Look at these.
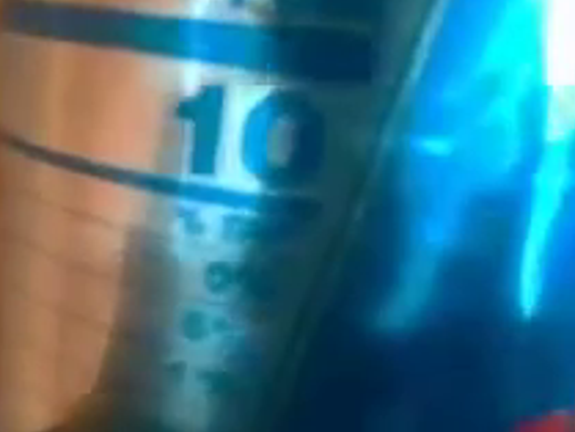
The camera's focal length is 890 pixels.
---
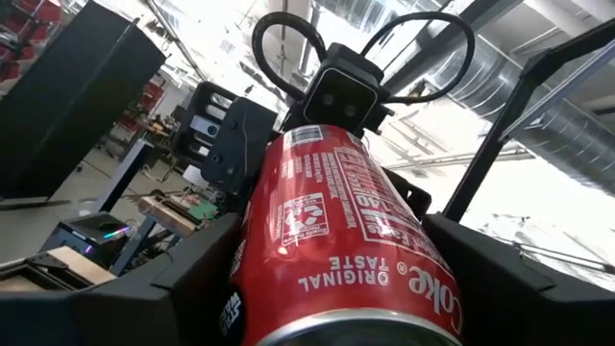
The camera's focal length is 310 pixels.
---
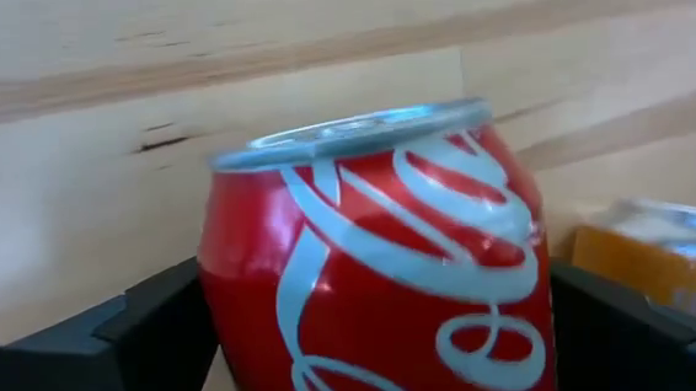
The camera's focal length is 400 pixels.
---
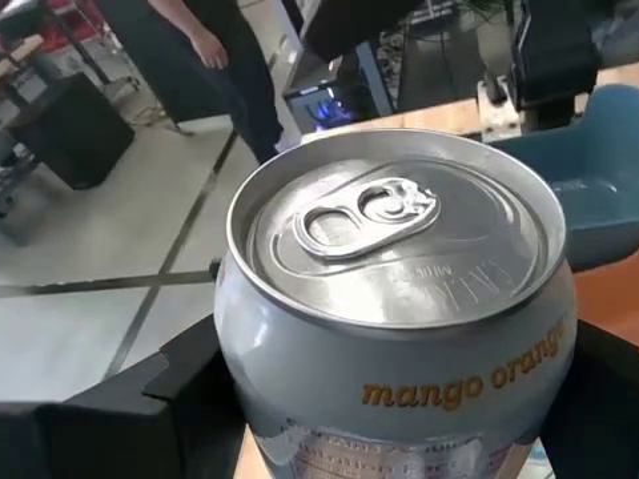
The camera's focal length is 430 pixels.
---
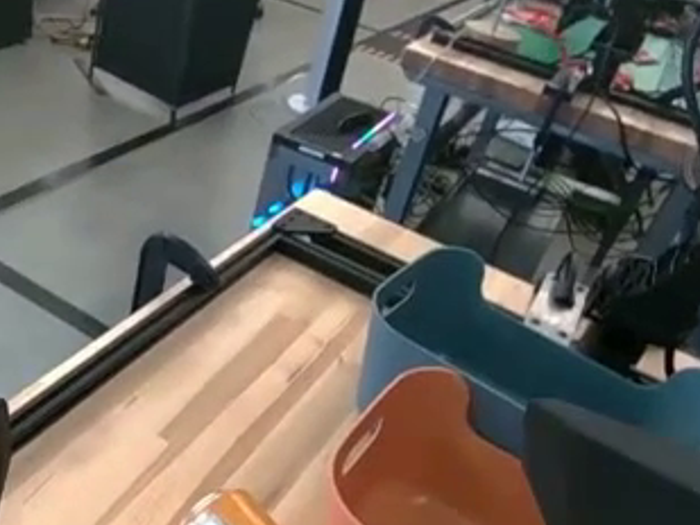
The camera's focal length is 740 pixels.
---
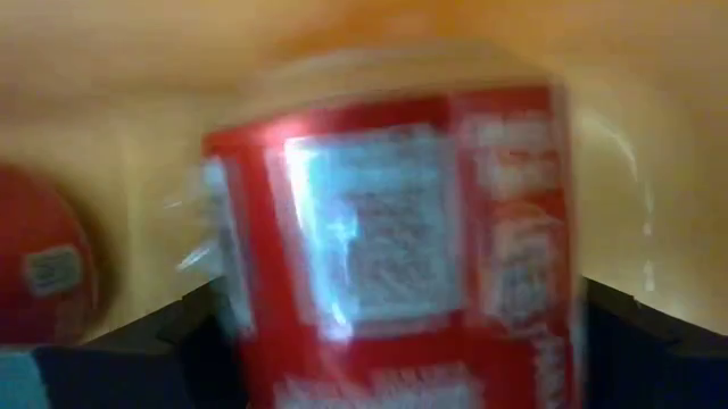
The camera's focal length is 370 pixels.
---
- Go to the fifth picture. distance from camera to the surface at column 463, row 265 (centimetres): 73.4
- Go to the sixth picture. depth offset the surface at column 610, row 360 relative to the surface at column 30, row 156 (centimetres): -3.9
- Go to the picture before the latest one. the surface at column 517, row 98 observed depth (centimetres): 174.9
